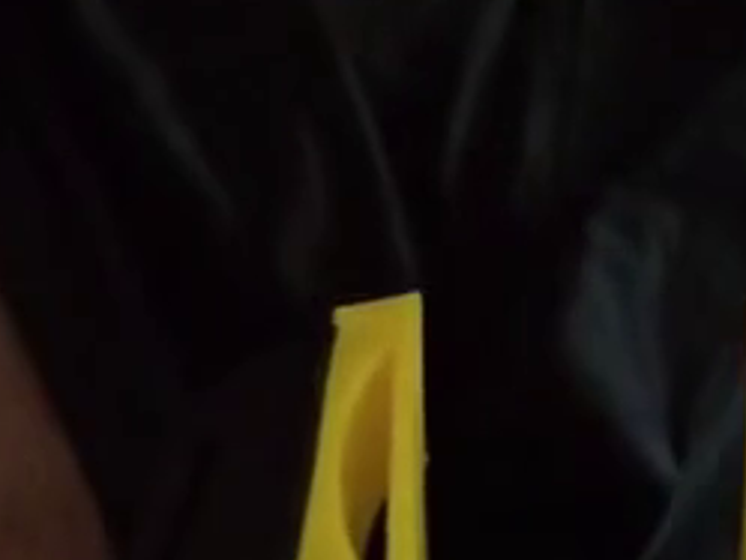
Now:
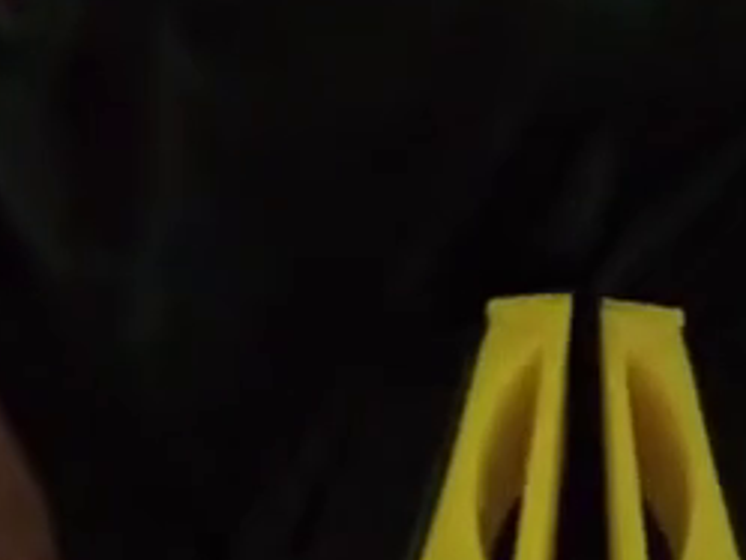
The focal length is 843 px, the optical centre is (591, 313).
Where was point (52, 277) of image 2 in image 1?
[47, 158]
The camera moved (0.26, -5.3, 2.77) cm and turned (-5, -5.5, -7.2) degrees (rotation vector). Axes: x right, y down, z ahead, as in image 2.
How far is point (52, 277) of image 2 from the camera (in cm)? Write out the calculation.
In image 1: (47, 158)
Lens distortion: too large to triangulate
Estimated depth ≈ 13.3 cm
